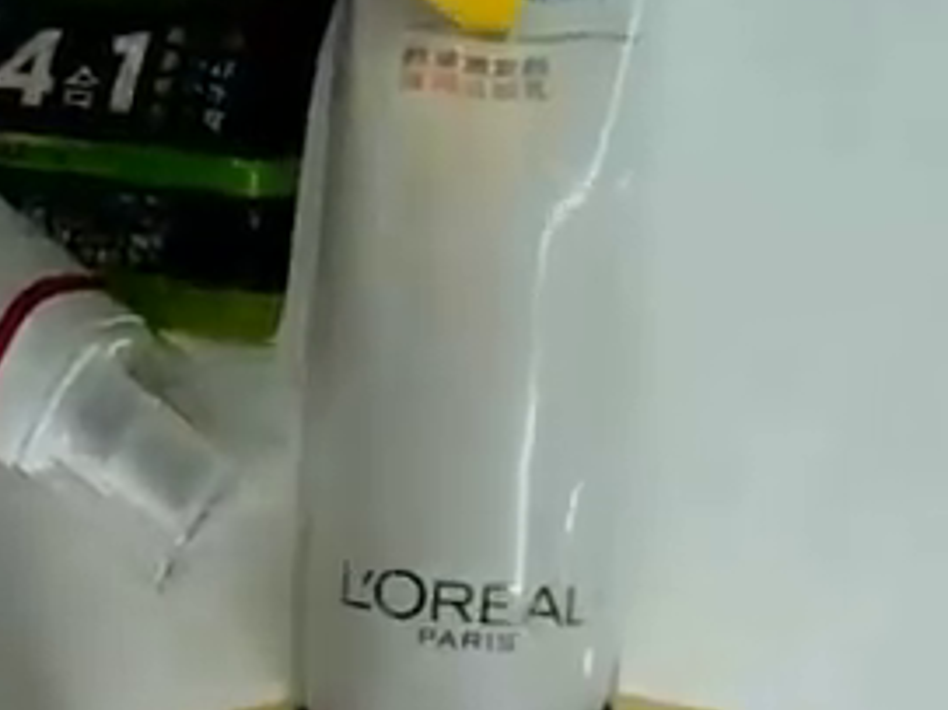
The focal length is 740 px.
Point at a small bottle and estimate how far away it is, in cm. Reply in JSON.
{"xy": [19, 344], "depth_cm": 9.1}
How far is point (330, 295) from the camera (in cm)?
10.7
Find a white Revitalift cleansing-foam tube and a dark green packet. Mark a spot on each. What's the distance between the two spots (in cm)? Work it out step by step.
White Revitalift cleansing-foam tube: at (470, 302), depth ≈ 10.0 cm
Dark green packet: at (120, 75), depth ≈ 11.6 cm
Difference across the image ≈ 7.7 cm
Depth difference = 11.6 − 10.0 = 1.6 cm
Total distance = √(difference across the image² + depth difference²) = √(7.7² + 1.6²) = 7.9 cm
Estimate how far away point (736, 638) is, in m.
0.120
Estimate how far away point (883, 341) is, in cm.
11.9
